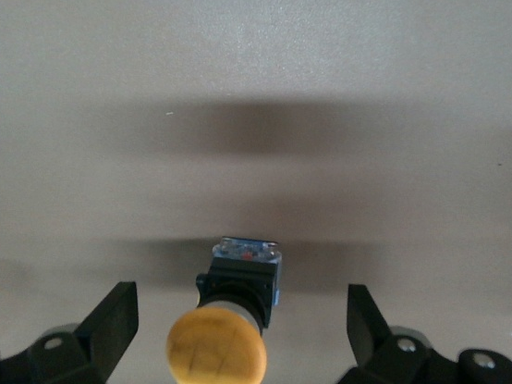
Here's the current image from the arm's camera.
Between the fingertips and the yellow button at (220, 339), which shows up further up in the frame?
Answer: the fingertips
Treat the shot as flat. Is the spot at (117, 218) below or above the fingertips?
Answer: above
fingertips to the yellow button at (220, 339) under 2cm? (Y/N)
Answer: N
